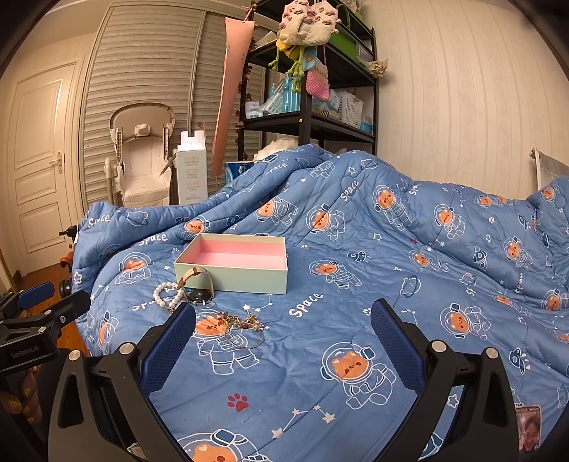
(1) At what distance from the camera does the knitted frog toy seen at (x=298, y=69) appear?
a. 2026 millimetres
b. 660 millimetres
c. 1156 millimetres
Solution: b.
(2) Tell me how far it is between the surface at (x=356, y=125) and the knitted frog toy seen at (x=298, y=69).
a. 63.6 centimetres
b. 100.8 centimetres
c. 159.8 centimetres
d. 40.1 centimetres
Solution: a.
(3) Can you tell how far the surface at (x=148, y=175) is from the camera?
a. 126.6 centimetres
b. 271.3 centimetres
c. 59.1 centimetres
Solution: a.
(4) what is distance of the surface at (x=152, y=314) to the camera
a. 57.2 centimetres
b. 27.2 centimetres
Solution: b.
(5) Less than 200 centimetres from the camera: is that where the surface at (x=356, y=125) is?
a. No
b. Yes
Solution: b.
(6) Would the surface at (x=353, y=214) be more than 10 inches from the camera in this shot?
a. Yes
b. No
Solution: a.
